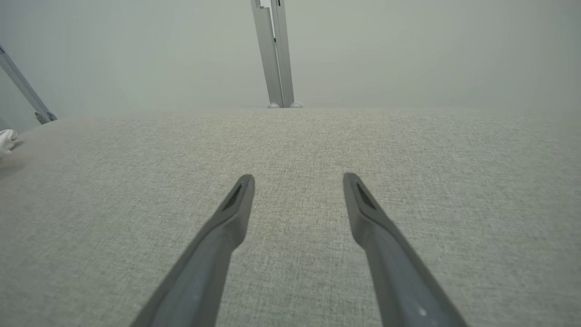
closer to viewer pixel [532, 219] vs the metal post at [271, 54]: Pixel [532, 219]
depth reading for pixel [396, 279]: 6.1 cm
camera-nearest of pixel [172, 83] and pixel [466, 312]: Pixel [466, 312]
